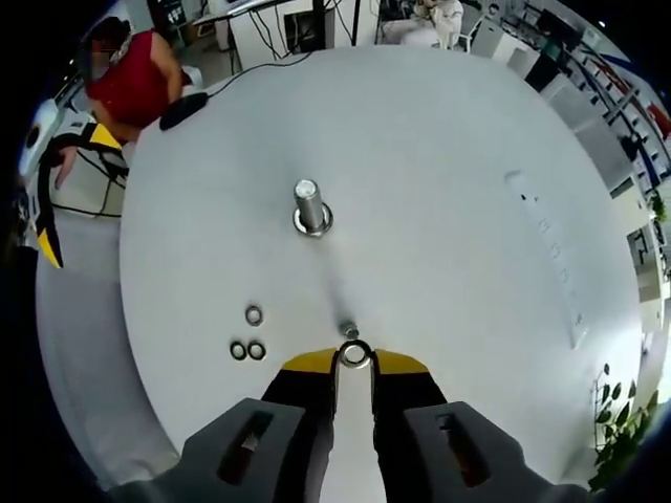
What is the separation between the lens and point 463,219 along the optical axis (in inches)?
8.89

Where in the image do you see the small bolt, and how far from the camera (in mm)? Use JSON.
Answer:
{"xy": [350, 331], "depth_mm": 190}

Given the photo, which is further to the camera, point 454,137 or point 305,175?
point 454,137

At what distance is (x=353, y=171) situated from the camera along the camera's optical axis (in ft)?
0.783

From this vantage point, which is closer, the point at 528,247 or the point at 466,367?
the point at 466,367

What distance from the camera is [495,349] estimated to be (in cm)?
18.6

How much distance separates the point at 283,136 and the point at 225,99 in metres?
0.193

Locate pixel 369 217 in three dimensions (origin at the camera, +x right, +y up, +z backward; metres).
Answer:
(0.026, 0.039, -0.223)

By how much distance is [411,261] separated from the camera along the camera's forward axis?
211 millimetres

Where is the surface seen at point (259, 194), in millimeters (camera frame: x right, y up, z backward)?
(-94, 69, -229)

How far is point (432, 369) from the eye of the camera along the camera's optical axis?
18.3cm

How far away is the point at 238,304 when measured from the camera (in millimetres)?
197

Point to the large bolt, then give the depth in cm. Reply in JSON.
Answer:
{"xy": [310, 210], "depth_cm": 17.0}

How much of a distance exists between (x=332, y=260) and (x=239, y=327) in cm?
11.3

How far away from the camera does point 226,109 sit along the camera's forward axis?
27.8cm

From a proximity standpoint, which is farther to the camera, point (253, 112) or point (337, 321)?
point (253, 112)

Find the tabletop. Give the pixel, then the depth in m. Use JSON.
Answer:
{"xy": [440, 189], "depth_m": 0.236}

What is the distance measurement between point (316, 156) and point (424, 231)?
0.150 m

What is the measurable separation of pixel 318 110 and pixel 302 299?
259mm

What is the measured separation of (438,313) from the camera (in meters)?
0.198
